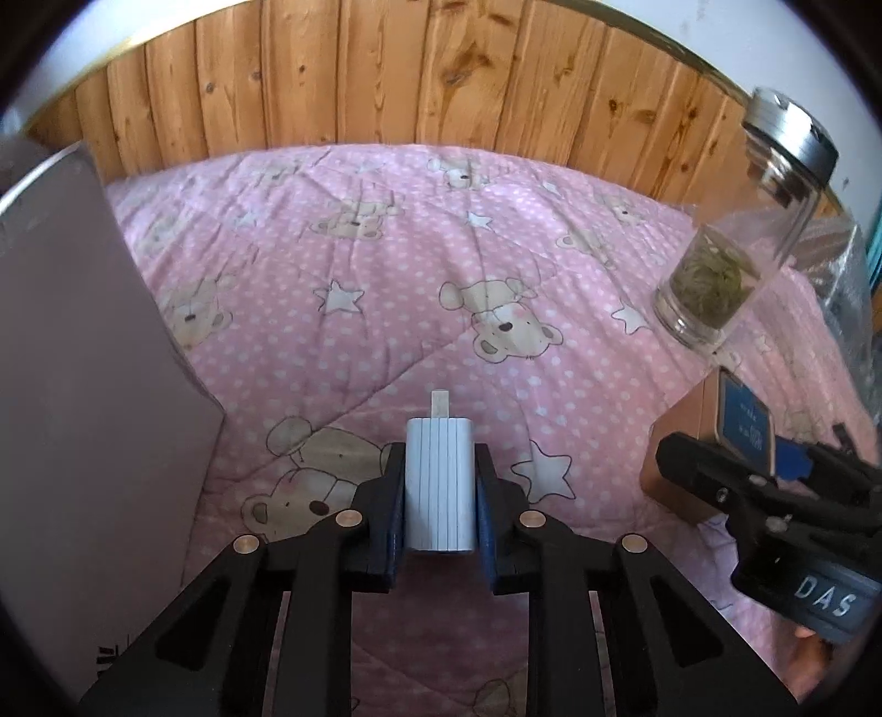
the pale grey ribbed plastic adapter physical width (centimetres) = 2
